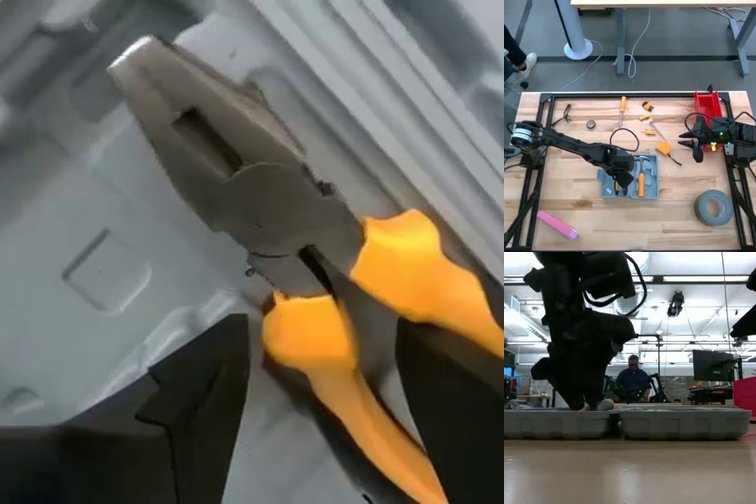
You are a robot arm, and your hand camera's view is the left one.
Question: Specify the displacement of the fingertips to the matt grey plastic tool case @ (48, 266), resolved along the gripper's left-right, up-down and forward-back axes.
Answer: Left: 65 mm; up: 18 mm; back: 1 mm

